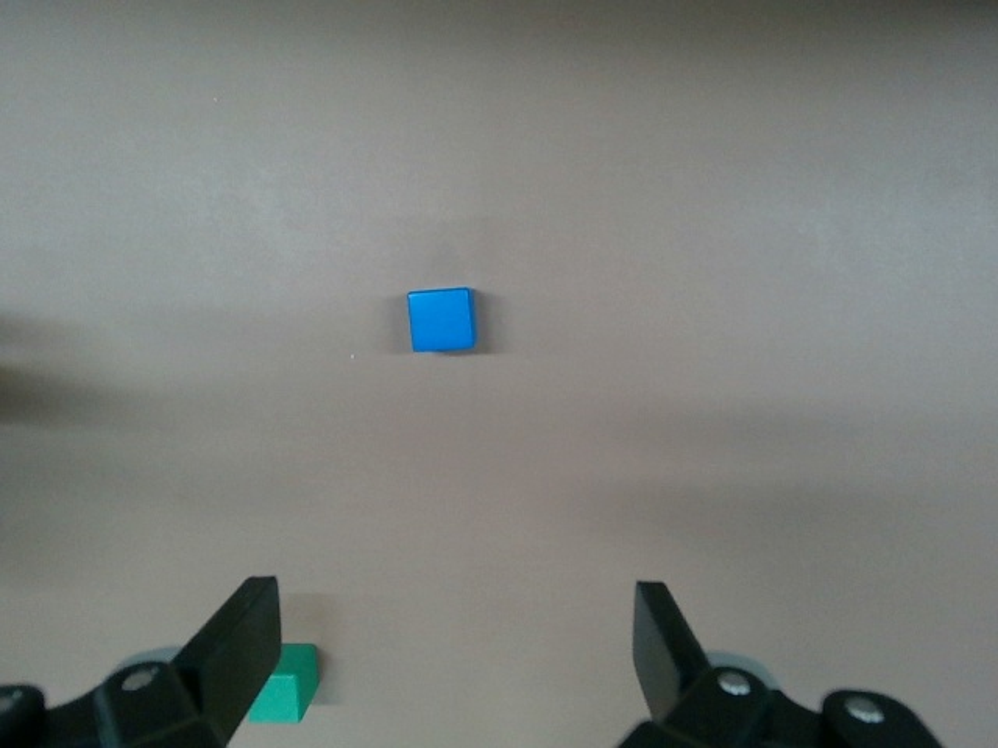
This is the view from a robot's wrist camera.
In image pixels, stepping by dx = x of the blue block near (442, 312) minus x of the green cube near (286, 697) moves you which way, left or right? right
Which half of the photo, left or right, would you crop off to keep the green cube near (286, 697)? right
